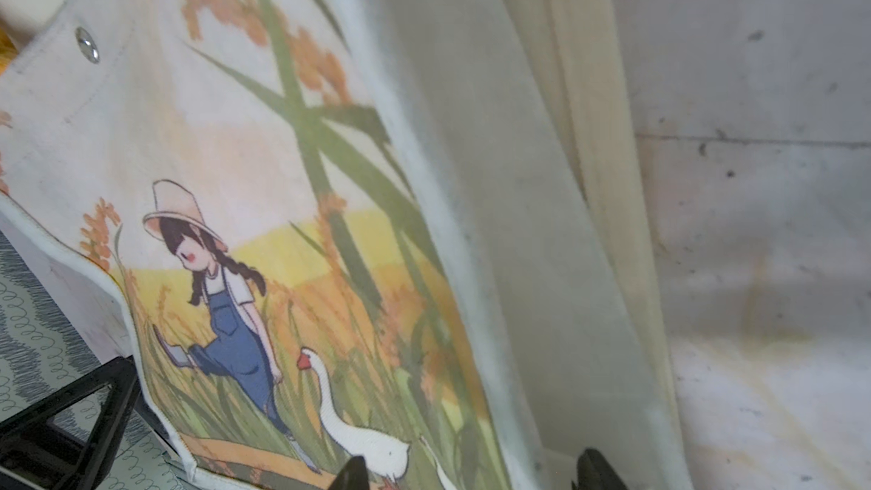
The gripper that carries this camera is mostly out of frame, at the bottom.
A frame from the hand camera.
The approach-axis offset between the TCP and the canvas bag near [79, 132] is 10.4 centimetres.
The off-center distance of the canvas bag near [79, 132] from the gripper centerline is 16.0 centimetres to the left.
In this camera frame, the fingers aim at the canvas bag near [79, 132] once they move up.
